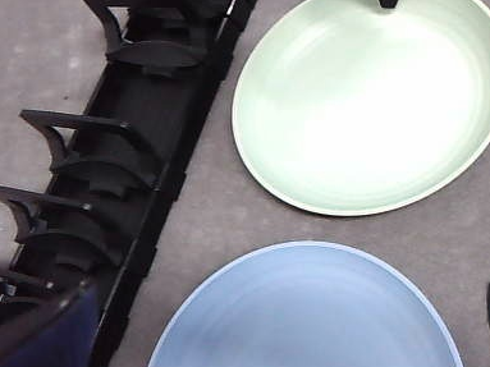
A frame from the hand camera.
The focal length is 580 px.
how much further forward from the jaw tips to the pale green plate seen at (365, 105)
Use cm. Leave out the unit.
30.6
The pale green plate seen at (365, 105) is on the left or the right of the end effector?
right
